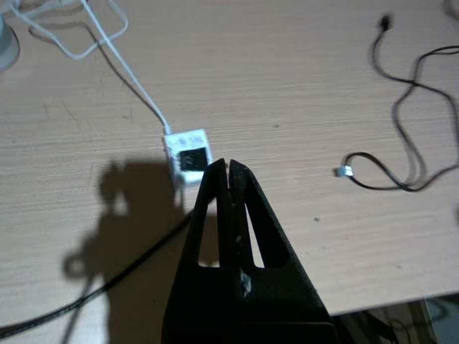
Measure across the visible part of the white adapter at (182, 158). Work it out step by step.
True span ≈ 4.3 cm
Edge pixels: (168, 162), (210, 153)
Span in the image = sqrt((210 - 168)^2 + (162 - 153)^2) = 43 px
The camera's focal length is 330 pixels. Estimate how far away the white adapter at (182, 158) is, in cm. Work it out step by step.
Distance from the camera = focal length * true span / span in the image = 330 * 4.3 / 43 = 33.0 cm
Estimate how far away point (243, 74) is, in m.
0.396
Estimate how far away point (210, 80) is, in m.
0.386
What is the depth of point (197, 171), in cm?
31.4
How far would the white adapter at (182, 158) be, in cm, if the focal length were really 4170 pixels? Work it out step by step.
Distance from the camera = focal length * true span / span in the image = 4170 * 4.3 / 43 = 417.0 cm
